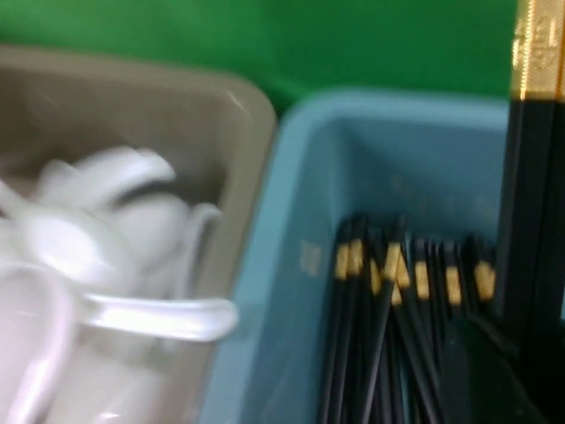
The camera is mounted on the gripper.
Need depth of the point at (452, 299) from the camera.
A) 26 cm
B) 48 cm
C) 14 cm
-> A) 26 cm
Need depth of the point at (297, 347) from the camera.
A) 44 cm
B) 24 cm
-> B) 24 cm
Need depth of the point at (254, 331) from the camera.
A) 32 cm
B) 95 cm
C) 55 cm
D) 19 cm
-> D) 19 cm
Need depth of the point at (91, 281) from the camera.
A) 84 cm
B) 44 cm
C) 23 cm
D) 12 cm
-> C) 23 cm
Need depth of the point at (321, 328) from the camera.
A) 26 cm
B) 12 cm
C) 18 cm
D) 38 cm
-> A) 26 cm
